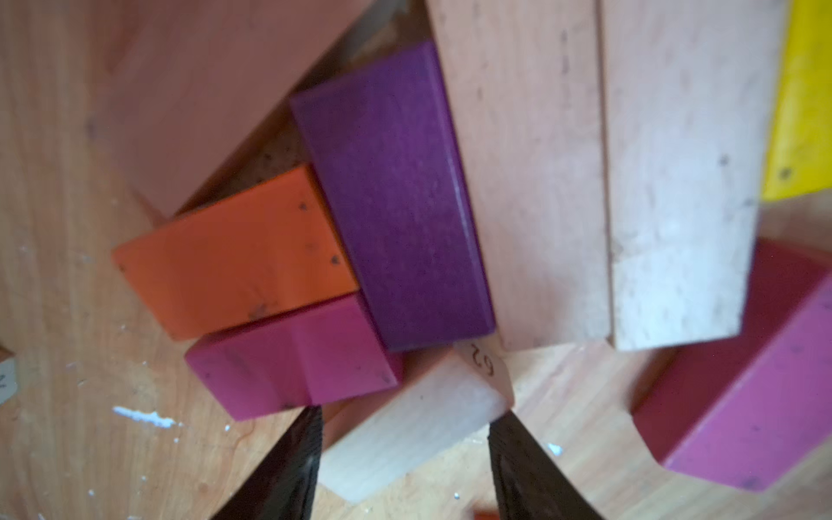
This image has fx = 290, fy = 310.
Which vertical line of a 3x3 composition grid lies closer to the orange wooden block located at (235,251): right or left?
left

Suppose the picture is mirrored left-to-right. Is the purple wooden block located at (392,194) then to the right or left of the orange wooden block located at (235,251)?
left

